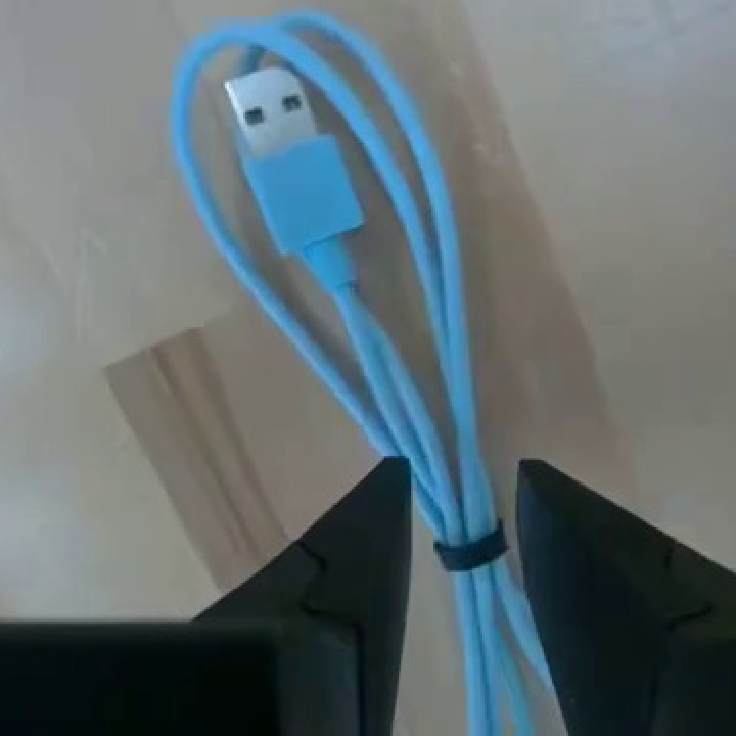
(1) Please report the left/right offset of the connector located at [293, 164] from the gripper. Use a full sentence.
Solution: The off-center distance of the connector located at [293, 164] from the gripper centerline is 2.8 cm to the left.
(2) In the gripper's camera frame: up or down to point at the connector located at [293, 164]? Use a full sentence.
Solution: To point right at the connector located at [293, 164], the image-frame shift for the gripper is up.
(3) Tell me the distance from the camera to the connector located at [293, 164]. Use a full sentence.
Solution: The camera sees the connector located at [293, 164] at a depth of 10.4 cm.
